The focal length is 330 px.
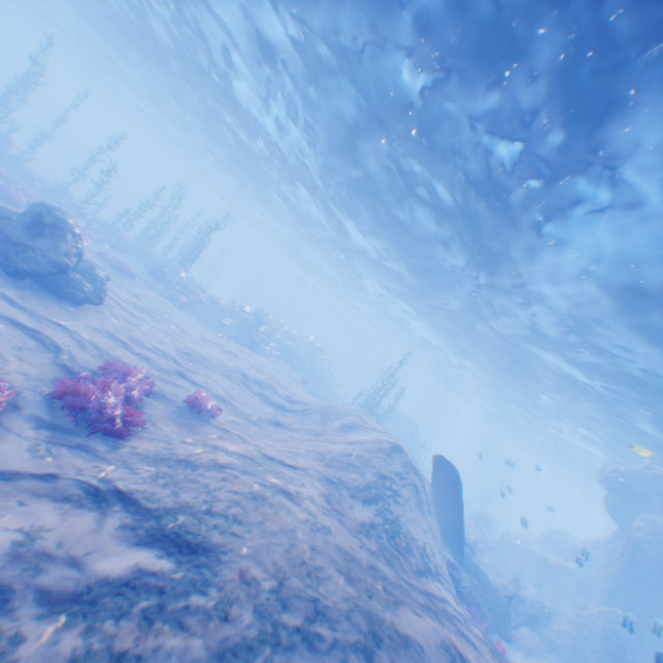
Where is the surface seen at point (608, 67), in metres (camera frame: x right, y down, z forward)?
(5.93, -5.64, 7.09)

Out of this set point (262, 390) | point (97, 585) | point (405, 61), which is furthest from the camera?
point (262, 390)

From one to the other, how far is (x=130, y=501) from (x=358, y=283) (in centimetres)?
3455

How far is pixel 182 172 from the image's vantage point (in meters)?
57.8

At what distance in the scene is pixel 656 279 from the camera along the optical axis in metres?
10.6

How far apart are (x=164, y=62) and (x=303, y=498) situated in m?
29.7

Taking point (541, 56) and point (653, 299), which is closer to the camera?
point (541, 56)

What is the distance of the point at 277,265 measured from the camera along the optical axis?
77688 millimetres

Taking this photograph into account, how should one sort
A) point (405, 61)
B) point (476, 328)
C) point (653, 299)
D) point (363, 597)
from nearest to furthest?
point (363, 597) → point (405, 61) → point (653, 299) → point (476, 328)

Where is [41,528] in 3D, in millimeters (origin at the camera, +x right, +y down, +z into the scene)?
(-3463, 2360, 3965)

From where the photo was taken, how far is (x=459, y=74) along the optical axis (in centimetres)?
943

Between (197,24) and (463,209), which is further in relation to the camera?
(197,24)

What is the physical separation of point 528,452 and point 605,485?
38.1 metres

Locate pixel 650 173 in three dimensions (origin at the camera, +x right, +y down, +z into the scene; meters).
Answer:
(7.91, -3.92, 8.23)

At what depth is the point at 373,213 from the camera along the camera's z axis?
20.6 meters

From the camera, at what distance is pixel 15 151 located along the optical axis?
80.7 feet

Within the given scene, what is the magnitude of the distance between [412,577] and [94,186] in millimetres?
98371

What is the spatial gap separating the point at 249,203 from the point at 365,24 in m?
34.9

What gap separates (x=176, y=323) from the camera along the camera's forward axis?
18406 mm

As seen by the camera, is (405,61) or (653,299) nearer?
(405,61)

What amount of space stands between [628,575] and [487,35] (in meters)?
25.8

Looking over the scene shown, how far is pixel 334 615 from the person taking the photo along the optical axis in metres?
4.16

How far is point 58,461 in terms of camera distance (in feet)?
17.1
